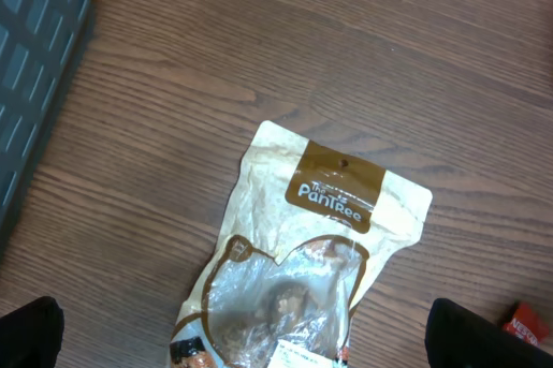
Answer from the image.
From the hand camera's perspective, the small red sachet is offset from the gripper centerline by 15.9 cm down.
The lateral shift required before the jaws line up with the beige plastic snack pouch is 6.4 cm right.
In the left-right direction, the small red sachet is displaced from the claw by 24.2 cm right.
